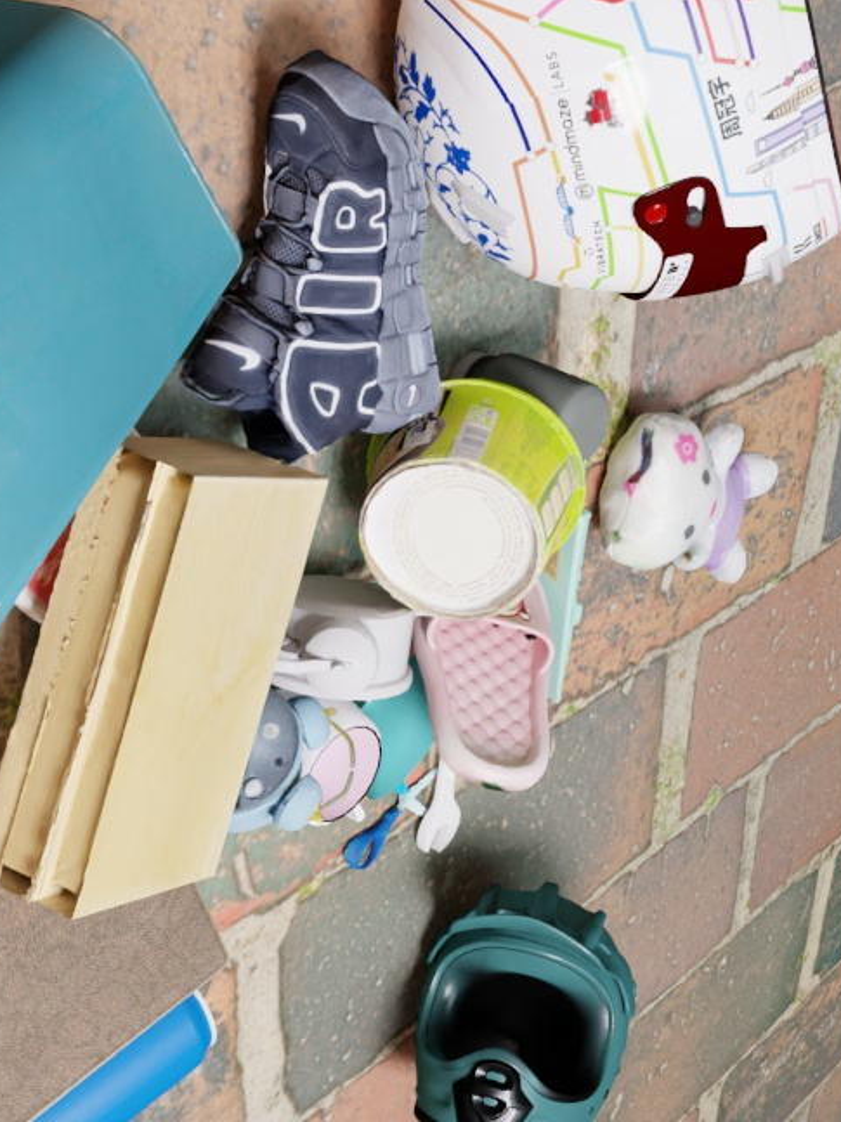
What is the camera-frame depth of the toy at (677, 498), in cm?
131.6
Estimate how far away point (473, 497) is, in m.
0.968
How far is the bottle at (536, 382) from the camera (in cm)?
108.5
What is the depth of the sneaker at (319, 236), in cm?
89.3
